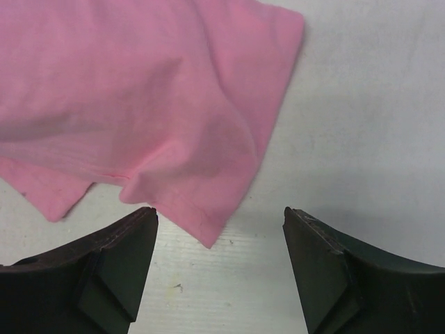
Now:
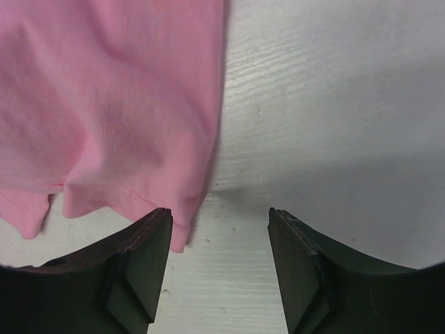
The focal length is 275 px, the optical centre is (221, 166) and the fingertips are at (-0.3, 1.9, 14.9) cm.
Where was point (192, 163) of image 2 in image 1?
[241, 177]
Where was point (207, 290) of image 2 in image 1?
[219, 287]
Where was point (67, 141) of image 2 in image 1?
[152, 140]
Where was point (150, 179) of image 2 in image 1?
[200, 185]
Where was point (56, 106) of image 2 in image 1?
[165, 113]
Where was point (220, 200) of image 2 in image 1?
[250, 211]
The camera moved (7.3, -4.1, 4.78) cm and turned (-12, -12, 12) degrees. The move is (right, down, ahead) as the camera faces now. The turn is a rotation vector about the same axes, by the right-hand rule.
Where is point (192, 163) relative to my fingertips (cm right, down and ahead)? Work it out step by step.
Match in image 1: (241, 177)
Lens distortion: small
With the camera's turn undone = (241, 177) rotated by (12, 12, -12) degrees = (297, 107)
Shift in x = 297 - 192 = 105 px
Pixels from centre = 297 - 221 = 76 px
Depth = (focal length * move right - pixels from centre * move ahead) / shift = (275 * 7.3 - 76 * 4.78) / 105 = (2007.5 - 363.28) / 105 = 1644.22 / 105 = 15.7 cm
Right of the camera = (x - centre x) * depth / focal length = (192 - 221) * 15.7 / 275 = -1.7 cm
Down from the camera = (y - centre y) * depth / focal length = (163 - 166) * 15.7 / 275 = -0.2 cm
Offset = (right, down, depth) - fingertips = (-1.7, -0.2, 15.7) - (-0.3, 1.9, 14.9) = (-1.4, -2.1, 0.8) cm
Between the fingers? no
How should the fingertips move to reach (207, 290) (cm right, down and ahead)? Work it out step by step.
Match in image 1: (219, 287)
Lens distortion: small
With the camera's turn undone = (219, 287) rotated by (12, 12, -12) degrees = (294, 218)
Shift in x = 294 - 207 = 87 px
Pixels from centre = 294 - 221 = 73 px
Depth = (focal length * move right - pixels from centre * move ahead) / shift = (275 * 7.3 - 73 * 4.78) / 87 = (2007.5 - 348.94) / 87 = 1658.56 / 87 = 19.1 cm
Right of the camera = (x - centre x) * depth / focal length = (207 - 221) * 19.1 / 275 = -1.0 cm
Down from the camera = (y - centre y) * depth / focal length = (290 - 166) * 19.1 / 275 = 8.6 cm
Offset = (right, down, depth) - fingertips = (-1.0, 8.6, 19.1) - (-0.3, 1.9, 14.9) = (-0.7, 6.7, 4.2) cm
Between the fingers? no
